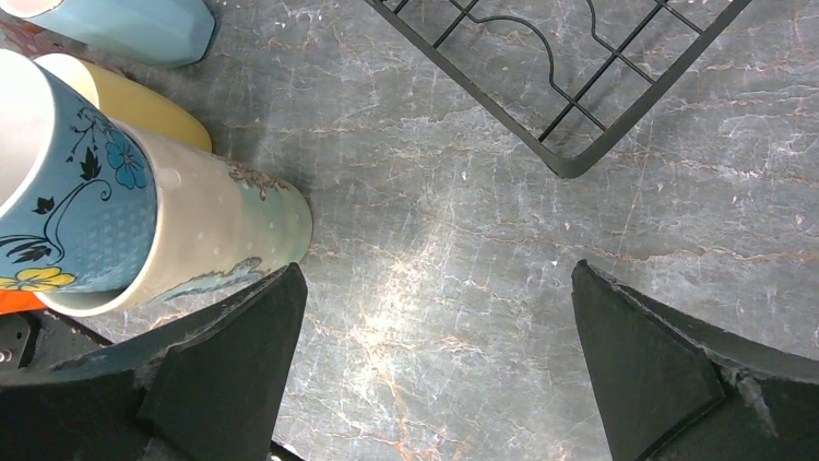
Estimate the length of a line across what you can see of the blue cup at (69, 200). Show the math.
Actual span ≈ 8.0 cm
Edge pixels: (69, 87), (69, 291)
Apparent span = 291 − 87 = 204 px
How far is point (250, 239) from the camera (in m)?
0.27
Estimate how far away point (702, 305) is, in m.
0.27
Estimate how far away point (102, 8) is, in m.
0.28
